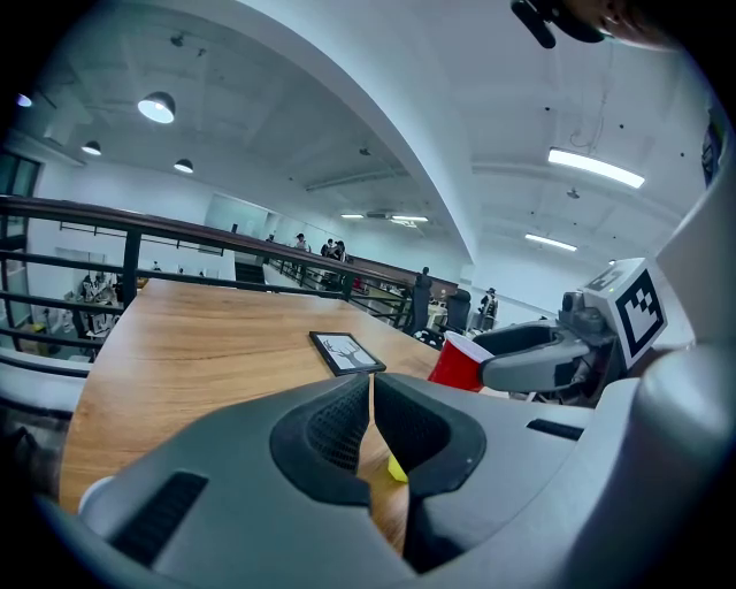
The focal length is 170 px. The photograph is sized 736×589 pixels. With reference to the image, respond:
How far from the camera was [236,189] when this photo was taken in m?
3.97

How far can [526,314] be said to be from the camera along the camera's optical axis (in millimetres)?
3852

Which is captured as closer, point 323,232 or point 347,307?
point 347,307

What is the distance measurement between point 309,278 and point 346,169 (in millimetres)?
3118

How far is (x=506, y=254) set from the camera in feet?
14.21

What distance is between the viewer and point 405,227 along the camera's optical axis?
5724 millimetres

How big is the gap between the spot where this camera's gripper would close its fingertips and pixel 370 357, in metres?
0.40

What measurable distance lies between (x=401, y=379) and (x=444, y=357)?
0.09 meters

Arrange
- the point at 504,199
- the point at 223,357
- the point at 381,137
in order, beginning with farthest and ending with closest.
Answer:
1. the point at 504,199
2. the point at 381,137
3. the point at 223,357

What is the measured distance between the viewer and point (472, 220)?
3.46 m

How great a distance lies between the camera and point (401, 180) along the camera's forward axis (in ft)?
12.60

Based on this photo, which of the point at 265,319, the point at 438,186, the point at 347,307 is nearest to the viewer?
the point at 265,319

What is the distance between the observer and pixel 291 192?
17.089 feet

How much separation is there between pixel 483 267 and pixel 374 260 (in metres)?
3.57

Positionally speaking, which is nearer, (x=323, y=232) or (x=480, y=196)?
(x=480, y=196)

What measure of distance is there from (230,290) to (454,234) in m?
3.51

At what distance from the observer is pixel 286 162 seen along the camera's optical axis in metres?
4.16

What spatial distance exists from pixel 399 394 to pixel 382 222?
654.5 cm

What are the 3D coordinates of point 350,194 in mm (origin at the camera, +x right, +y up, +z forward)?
(-644, 3331, 5601)

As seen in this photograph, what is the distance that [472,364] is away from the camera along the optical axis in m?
0.13

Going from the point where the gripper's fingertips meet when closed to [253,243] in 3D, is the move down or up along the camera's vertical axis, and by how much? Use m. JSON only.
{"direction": "up", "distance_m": 0.282}

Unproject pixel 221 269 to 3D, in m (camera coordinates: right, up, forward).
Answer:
(-3.448, 0.481, 3.342)

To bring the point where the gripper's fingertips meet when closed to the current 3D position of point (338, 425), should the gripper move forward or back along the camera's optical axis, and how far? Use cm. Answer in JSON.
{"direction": "back", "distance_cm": 3.7}

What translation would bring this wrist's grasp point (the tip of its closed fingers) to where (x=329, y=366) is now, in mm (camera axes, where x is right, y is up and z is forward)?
(-101, -128, 278)

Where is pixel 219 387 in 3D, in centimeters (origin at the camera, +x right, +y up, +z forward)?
(-24.3, -15.8, 20.9)

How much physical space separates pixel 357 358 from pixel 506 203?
4.76 metres

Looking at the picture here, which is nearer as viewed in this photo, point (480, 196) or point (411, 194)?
point (480, 196)
